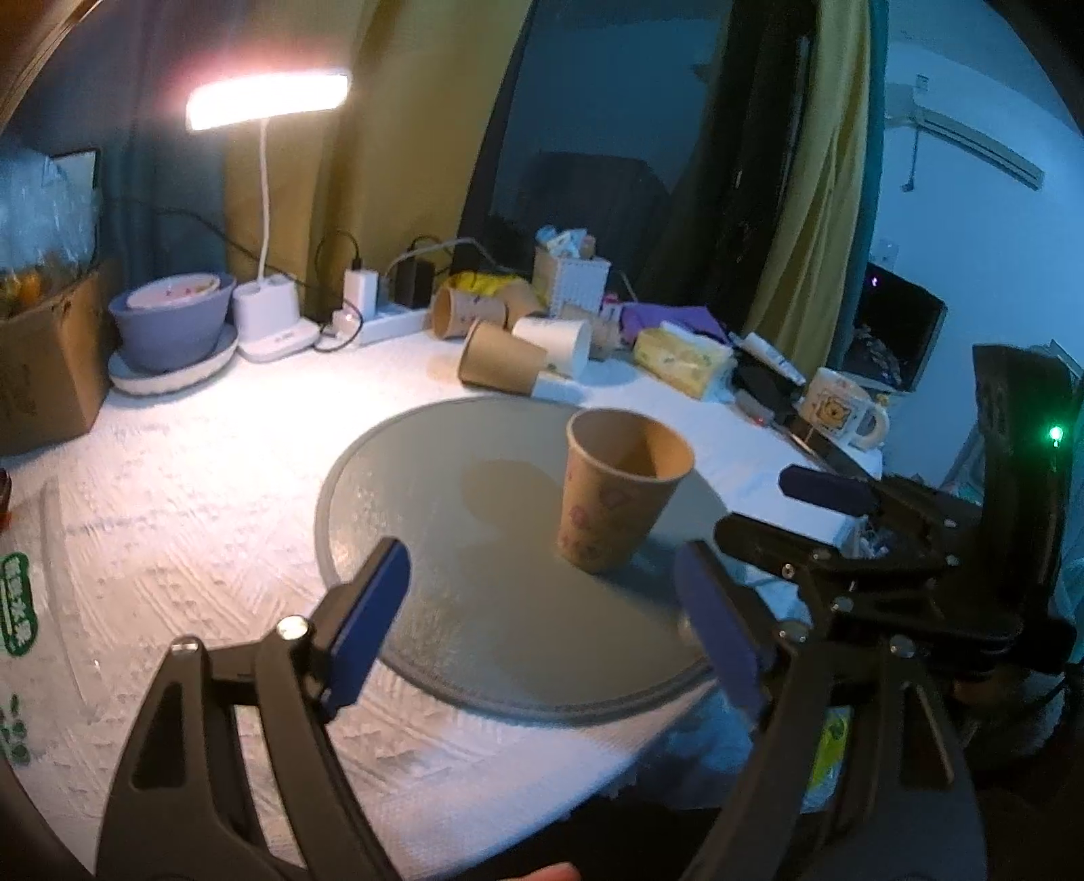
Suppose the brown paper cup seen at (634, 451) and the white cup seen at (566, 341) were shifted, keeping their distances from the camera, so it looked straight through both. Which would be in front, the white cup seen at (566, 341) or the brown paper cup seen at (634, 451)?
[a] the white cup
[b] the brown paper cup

[b]

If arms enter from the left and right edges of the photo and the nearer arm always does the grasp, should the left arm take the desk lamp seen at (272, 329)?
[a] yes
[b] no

[a]

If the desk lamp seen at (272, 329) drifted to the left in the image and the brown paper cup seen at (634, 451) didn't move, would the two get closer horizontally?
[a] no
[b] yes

[a]

